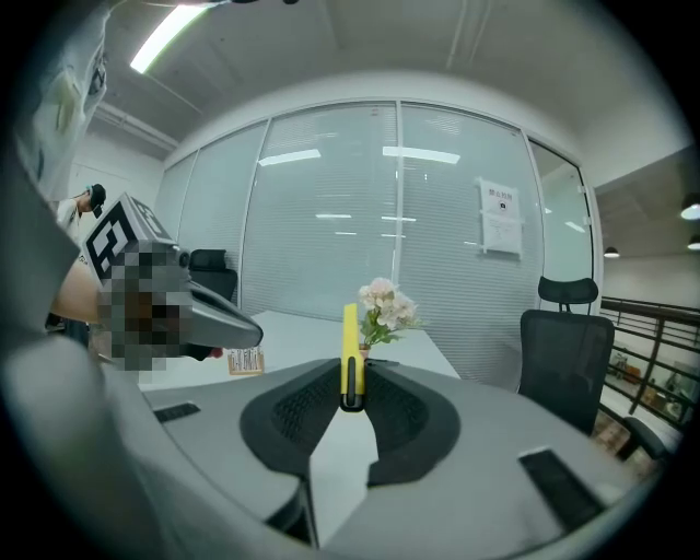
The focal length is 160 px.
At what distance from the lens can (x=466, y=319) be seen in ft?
2.85

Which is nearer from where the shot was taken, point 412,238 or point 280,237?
point 412,238

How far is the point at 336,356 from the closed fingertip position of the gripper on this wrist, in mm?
528

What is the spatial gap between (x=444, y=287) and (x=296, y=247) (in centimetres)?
95.3

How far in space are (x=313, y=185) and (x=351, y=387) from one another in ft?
3.87

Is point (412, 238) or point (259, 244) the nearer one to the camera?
point (412, 238)

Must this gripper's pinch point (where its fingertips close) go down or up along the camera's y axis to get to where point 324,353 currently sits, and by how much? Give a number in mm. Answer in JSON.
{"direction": "down", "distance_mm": 238}

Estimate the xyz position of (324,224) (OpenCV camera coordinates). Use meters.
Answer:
(-0.163, -0.329, 1.010)

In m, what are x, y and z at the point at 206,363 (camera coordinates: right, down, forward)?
(-0.447, 0.271, 0.380)

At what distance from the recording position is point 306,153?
1.03m

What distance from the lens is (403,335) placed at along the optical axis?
817mm

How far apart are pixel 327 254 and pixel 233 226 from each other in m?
0.87

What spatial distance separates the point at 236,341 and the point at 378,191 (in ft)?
3.41

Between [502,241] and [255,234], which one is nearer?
[502,241]

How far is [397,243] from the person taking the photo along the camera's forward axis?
36.46 inches

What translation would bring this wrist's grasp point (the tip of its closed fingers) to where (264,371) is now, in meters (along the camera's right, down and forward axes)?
(-0.246, 0.226, 0.309)

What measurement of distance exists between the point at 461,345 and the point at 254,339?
1.13 metres

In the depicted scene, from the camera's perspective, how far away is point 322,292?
3.346 feet

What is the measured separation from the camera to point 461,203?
2.823ft

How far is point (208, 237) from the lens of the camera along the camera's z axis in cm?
122.6

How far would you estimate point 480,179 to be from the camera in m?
0.82

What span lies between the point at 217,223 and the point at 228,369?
4.508 ft

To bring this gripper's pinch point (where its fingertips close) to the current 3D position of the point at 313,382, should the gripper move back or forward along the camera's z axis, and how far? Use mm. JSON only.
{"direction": "back", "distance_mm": 33}

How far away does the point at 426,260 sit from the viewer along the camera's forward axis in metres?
0.91

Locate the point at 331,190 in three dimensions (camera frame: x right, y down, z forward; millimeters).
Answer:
(-118, -559, 998)
